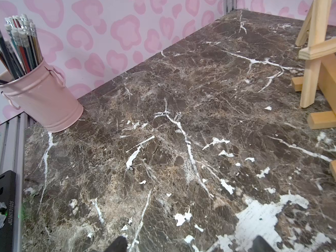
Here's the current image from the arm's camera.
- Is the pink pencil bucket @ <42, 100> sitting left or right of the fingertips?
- That's left.
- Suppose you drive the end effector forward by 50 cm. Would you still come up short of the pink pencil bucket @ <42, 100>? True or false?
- false
